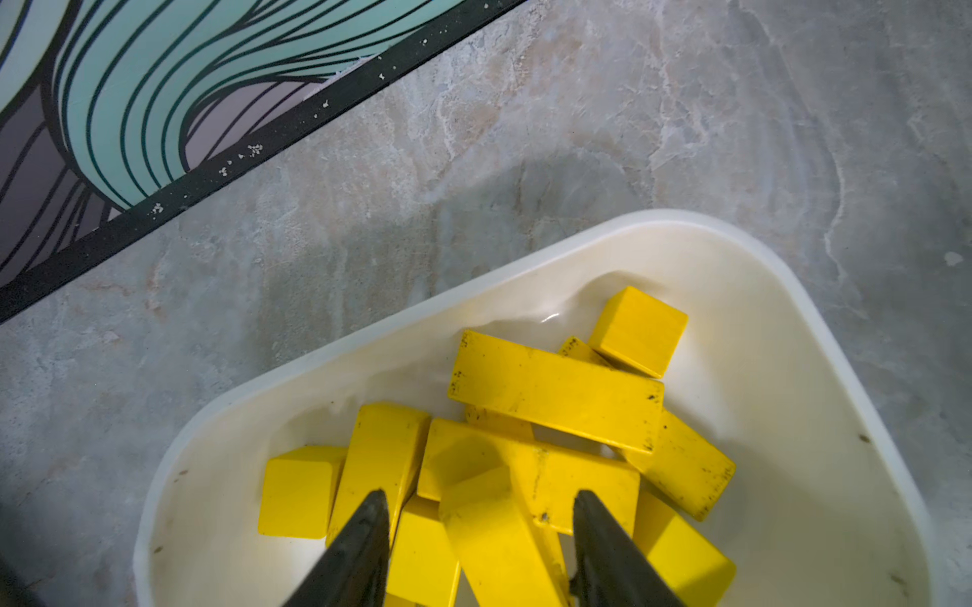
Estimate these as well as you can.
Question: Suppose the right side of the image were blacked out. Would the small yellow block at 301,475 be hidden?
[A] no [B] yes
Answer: [A] no

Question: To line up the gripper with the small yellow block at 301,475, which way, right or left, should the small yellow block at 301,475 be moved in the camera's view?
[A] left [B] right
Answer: [B] right

